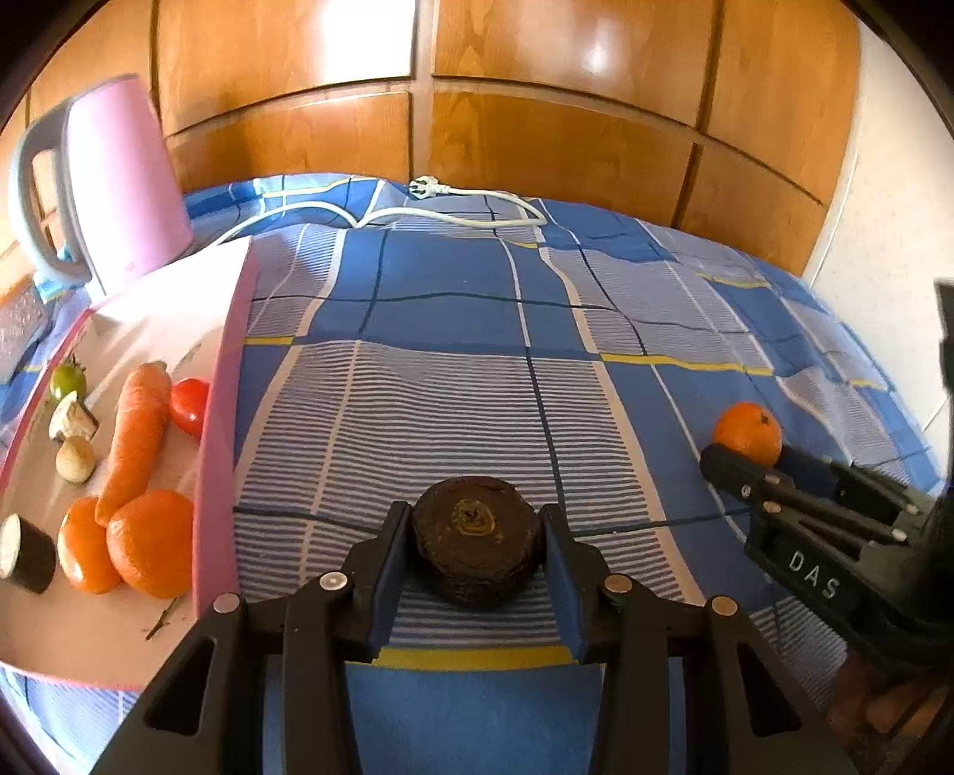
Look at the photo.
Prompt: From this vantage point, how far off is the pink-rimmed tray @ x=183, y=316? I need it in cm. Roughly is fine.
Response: 20 cm

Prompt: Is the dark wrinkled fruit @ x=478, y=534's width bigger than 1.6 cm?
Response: yep

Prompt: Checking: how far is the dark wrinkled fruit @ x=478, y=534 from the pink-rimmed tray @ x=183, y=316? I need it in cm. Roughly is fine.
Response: 26 cm

